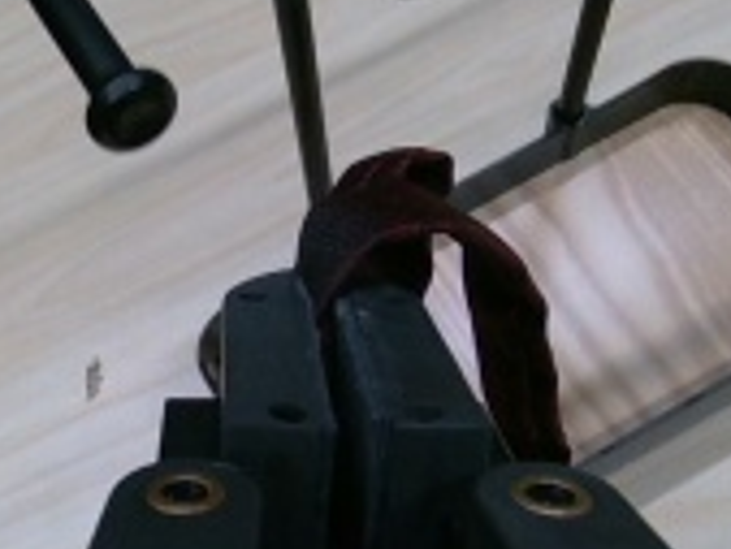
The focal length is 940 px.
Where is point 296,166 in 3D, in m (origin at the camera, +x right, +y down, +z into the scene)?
(-0.027, -0.040, 0.353)

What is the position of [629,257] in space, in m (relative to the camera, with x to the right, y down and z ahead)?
(0.082, -0.005, 0.312)

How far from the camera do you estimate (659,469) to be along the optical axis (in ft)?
0.94

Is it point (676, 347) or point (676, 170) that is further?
point (676, 170)

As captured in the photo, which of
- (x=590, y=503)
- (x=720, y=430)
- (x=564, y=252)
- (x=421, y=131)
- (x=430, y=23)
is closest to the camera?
(x=590, y=503)

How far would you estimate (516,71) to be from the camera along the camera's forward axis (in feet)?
1.20

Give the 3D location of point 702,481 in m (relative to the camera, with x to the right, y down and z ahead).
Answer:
(0.097, 0.061, 0.283)

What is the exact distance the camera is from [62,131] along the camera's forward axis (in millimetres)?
371

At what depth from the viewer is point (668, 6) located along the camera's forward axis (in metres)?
0.37

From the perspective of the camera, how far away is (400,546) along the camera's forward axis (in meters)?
0.08

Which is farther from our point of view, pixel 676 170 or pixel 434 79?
pixel 434 79

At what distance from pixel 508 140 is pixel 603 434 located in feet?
0.39

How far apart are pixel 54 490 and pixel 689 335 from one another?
0.21 meters

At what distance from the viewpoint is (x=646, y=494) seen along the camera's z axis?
282 millimetres

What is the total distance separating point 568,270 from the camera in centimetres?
31.1

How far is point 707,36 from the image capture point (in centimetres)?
36.5

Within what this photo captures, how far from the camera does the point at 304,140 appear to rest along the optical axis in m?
0.24

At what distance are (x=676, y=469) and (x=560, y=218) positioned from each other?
8.8cm

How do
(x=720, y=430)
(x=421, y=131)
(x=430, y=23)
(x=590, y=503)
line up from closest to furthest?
1. (x=590, y=503)
2. (x=720, y=430)
3. (x=421, y=131)
4. (x=430, y=23)

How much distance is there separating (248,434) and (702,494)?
0.758 feet

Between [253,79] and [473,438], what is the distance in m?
0.31

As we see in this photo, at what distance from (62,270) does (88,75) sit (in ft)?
0.73

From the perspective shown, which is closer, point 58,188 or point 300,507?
point 300,507
